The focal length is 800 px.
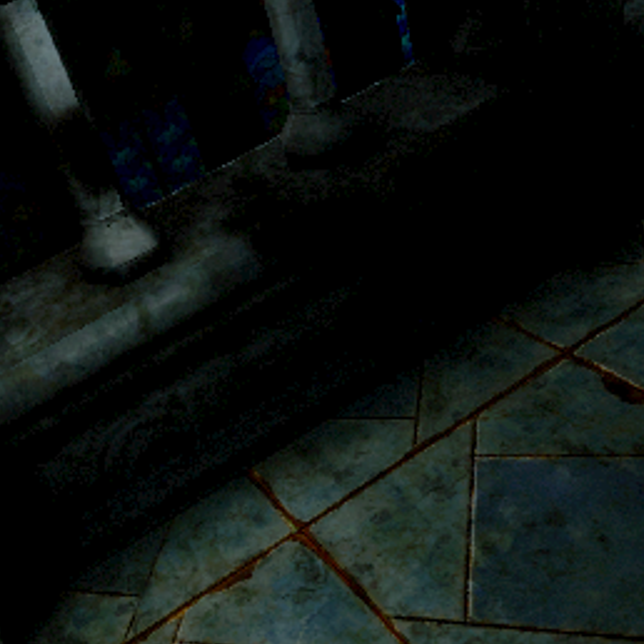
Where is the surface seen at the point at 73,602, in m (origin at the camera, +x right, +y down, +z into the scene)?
(-0.99, 1.12, 3.01)

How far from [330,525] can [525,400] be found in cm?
96

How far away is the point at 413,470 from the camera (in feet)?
10.5

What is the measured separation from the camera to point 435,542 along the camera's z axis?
9.55ft

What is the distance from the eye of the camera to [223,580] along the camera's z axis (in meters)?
2.96

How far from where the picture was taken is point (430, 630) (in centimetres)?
264

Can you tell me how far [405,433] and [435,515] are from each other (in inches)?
17.9

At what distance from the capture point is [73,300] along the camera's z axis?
2960 millimetres

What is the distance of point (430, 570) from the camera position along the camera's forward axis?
282 centimetres

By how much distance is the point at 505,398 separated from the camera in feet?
11.2

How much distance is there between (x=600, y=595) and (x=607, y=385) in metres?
0.97

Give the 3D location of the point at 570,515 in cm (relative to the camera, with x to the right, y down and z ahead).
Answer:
(83, 67, 289)

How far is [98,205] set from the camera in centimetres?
286

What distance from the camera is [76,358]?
8.99 ft

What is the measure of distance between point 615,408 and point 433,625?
3.80 ft

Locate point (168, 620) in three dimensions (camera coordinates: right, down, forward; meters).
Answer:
(-0.57, 1.11, 2.86)
